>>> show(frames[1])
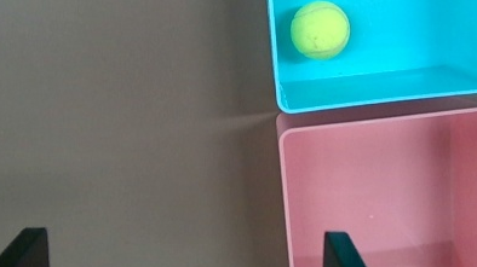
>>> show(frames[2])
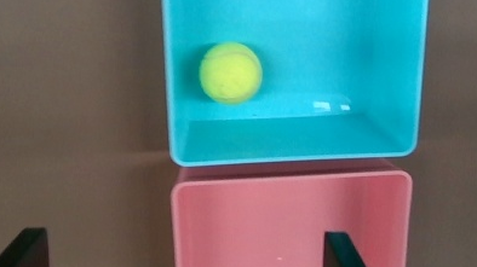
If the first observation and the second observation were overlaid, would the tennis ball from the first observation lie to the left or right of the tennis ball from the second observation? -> Right.
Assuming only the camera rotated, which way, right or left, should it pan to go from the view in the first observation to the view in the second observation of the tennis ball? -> Right.
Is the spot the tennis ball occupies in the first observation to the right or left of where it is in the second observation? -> Right.
